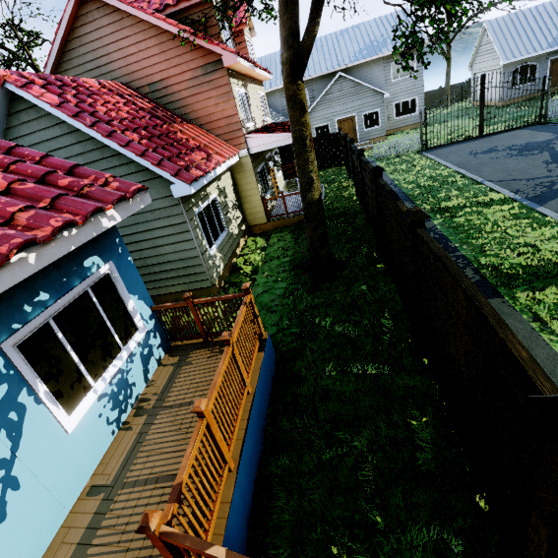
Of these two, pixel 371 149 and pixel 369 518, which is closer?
pixel 369 518

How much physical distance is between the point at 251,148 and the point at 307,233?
5.52 meters

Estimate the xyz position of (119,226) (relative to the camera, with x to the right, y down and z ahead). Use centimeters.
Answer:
(-440, -144, 843)

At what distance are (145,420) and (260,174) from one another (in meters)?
11.0

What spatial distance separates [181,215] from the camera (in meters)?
8.08

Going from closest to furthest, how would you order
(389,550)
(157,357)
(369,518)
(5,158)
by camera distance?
(389,550) → (369,518) → (5,158) → (157,357)

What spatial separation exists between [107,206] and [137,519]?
3729 mm

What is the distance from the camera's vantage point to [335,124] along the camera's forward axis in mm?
26192

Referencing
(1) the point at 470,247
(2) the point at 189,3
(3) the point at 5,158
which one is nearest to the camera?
(3) the point at 5,158

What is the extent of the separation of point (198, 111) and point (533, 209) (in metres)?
11.6

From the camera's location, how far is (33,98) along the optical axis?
22.2ft

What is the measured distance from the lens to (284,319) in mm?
7298

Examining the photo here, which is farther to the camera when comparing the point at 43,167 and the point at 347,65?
the point at 347,65

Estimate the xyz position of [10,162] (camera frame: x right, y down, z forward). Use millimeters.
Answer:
(-3689, -1593, 4109)

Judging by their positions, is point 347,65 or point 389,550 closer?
point 389,550

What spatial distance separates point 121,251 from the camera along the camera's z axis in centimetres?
517

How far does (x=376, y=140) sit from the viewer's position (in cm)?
2650

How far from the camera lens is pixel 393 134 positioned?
28614 mm

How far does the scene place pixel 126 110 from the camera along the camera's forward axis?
884cm

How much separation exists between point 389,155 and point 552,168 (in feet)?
32.7

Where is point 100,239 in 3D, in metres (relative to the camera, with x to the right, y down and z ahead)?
(-2.77, -0.61, 4.74)

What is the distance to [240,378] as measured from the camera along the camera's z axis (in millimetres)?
4415

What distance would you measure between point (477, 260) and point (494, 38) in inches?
1162
